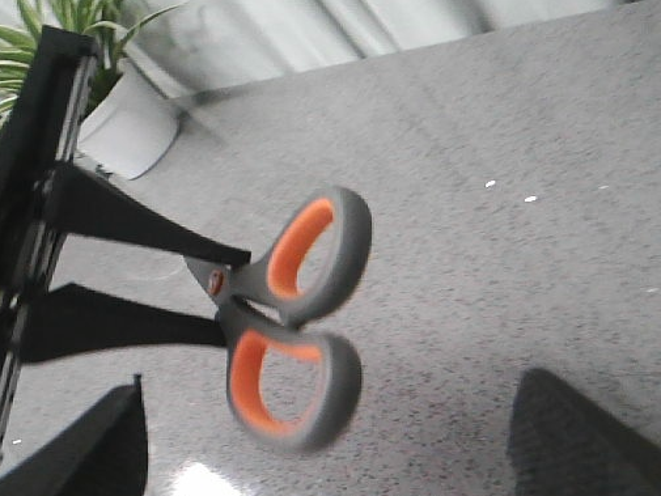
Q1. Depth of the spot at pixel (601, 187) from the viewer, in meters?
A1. 0.445

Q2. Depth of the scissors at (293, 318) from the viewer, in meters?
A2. 0.205

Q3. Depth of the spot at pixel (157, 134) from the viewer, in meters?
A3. 1.113

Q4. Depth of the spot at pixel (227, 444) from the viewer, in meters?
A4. 0.534

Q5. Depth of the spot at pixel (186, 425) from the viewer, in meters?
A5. 0.588

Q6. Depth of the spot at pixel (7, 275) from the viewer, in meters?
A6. 0.229

